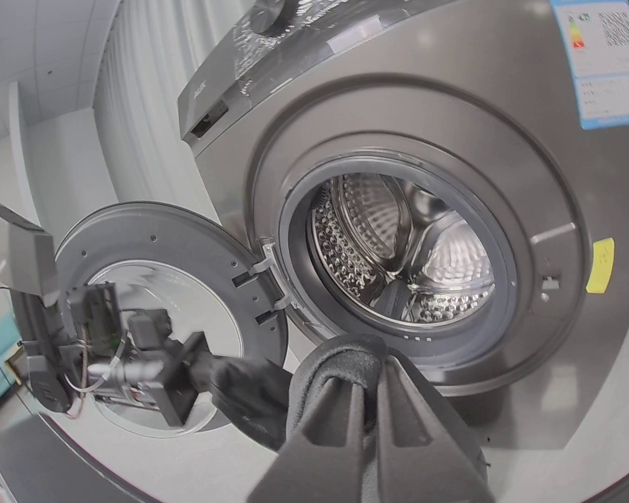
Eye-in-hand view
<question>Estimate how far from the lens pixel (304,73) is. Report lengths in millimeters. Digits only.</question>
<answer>204</answer>
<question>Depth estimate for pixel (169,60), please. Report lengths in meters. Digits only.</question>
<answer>1.129</answer>
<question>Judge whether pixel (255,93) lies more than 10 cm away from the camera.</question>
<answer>yep</answer>
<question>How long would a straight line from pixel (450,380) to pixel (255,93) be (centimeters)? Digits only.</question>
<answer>47.6</answer>
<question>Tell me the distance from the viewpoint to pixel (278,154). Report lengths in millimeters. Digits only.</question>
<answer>295</answer>
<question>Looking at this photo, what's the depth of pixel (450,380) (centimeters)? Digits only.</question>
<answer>30.5</answer>
